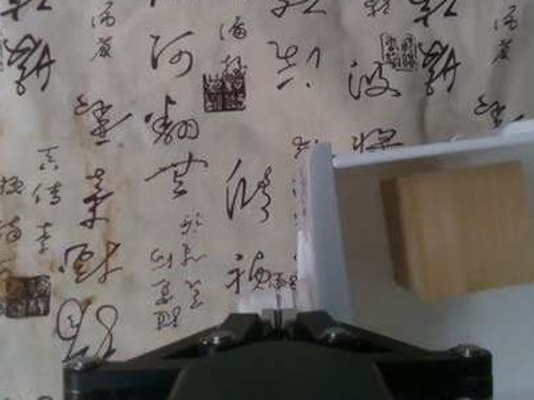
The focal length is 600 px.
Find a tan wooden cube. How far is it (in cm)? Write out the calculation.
Location: (455, 210)
Opposite edges: (390, 242), (531, 219)
Size in the image = √((531 - 390)² + (242 - 219)²) = 143 px
Actual size ≈ 7.6 cm
Distance = focal length × actual size / size in the image = 600 × 7.6 / 143 = 31.9 cm
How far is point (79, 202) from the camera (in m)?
0.437
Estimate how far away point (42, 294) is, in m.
0.429
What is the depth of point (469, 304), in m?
0.357
